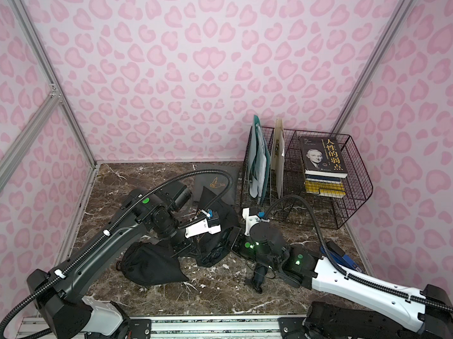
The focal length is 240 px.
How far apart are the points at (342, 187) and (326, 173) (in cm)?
14.2
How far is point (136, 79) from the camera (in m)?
0.951
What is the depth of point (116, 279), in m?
0.862
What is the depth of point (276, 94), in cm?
100.3
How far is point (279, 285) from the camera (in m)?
0.846
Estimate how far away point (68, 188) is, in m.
1.075
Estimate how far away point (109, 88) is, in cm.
97.6
